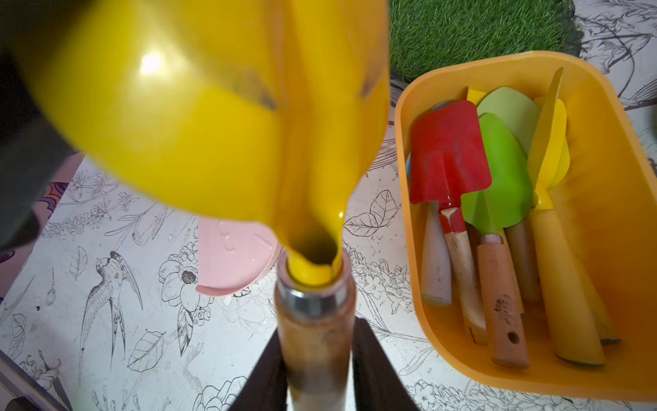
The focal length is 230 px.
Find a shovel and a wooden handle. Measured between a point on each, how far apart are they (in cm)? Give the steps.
Shovel: pixel (496, 207), depth ≈ 20.5 cm
Wooden handle: pixel (457, 238), depth ≈ 19.8 cm
Difference in the image plane ≈ 4.6 cm
Depth difference = 20.5 − 19.8 = 0.7 cm
Straight-line distance = √(difference in the image plane² + depth difference²) = √(4.6² + 0.7²) = 4.7 cm
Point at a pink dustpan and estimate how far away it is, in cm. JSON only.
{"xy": [238, 246], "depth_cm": 29.4}
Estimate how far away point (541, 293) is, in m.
0.19
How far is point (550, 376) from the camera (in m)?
0.15
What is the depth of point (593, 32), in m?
0.26
